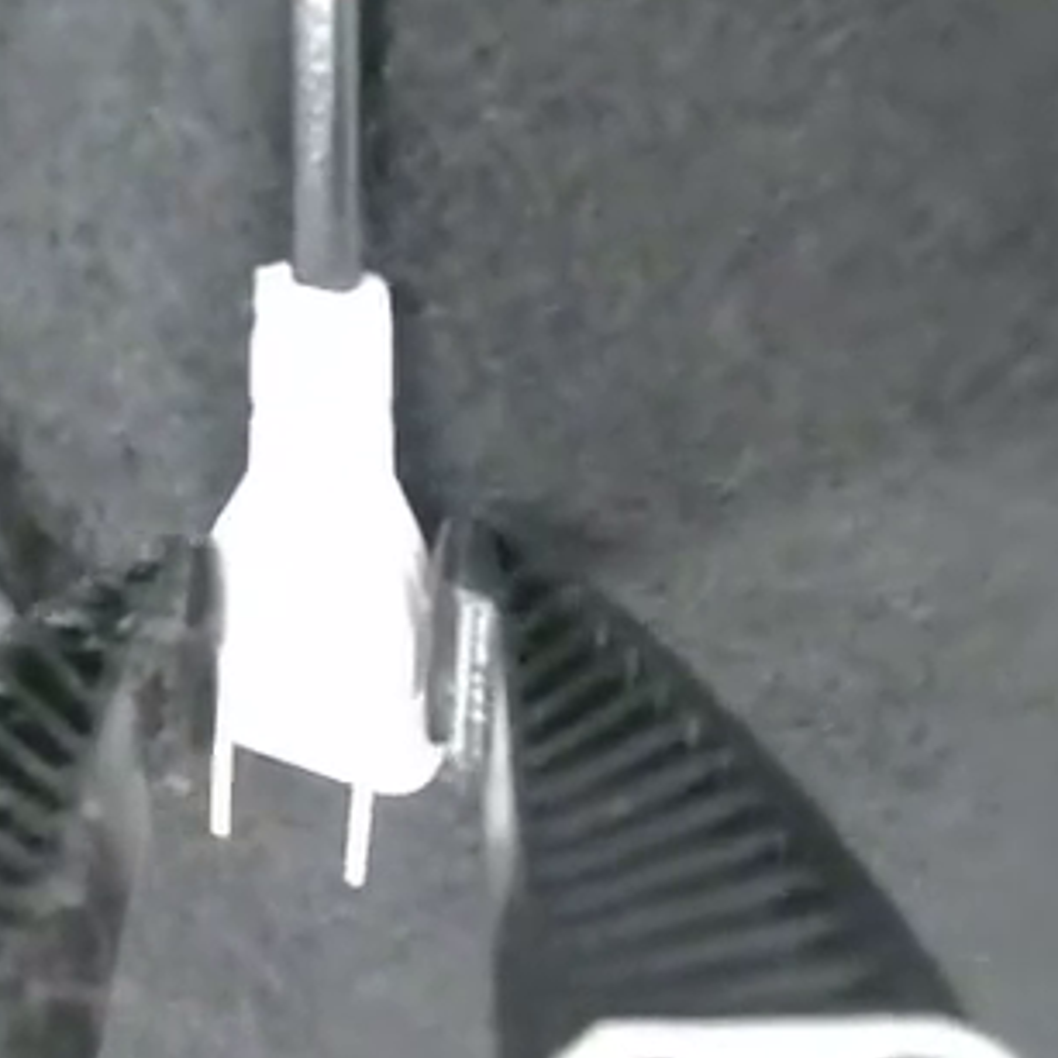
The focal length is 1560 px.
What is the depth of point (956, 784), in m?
0.136
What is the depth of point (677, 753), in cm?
10.0
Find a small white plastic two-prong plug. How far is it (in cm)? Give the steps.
Pixel: (322, 549)
Endpoints: (218, 574), (424, 576)
Span in the image = sqrt((424 - 218)^2 + (576 - 574)^2) = 206 px
True span ≈ 1.6 cm
Distance from the camera = focal length * true span / span in the image = 1560 * 1.6 / 206 = 12.1 cm
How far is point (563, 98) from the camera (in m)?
0.105
